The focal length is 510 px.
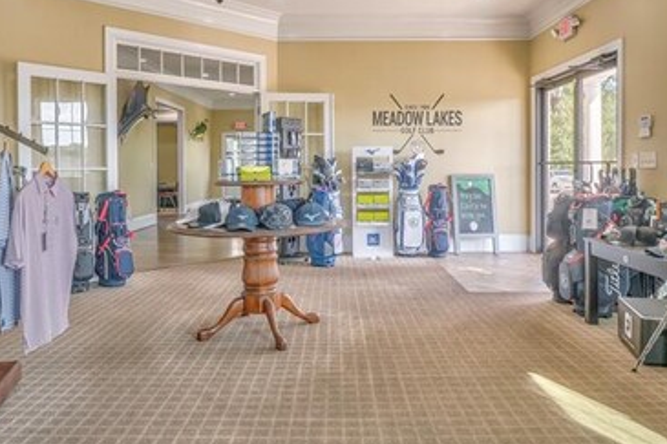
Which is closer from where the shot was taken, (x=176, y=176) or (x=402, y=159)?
(x=402, y=159)

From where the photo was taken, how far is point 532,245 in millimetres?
7087

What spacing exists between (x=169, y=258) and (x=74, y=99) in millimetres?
2454

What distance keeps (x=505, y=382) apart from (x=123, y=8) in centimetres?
531

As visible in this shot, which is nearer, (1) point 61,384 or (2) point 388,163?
(1) point 61,384

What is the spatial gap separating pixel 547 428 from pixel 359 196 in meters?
4.59

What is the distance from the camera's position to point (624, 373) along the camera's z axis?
9.93 feet

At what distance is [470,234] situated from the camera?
697 cm

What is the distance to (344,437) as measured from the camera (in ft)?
7.73

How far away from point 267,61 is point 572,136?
409 cm

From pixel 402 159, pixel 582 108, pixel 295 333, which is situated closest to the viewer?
pixel 295 333

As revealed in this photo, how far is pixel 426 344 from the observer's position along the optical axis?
3517 millimetres

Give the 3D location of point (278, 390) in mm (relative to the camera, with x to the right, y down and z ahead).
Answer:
(-296, 891, 2837)

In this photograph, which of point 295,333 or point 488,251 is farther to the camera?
point 488,251

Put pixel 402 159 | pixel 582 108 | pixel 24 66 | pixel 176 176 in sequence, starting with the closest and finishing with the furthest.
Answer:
pixel 24 66
pixel 582 108
pixel 402 159
pixel 176 176

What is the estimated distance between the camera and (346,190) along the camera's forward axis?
7138 mm

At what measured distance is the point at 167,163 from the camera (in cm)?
1247

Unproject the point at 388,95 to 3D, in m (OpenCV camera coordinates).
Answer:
(0.77, -1.80, 7.00)

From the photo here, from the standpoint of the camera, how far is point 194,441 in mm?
2340

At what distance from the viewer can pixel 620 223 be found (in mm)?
4061

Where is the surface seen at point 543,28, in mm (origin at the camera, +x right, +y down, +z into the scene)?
(2712, -2513, 6306)

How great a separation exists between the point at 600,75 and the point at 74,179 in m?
5.80

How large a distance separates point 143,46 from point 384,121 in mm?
3277
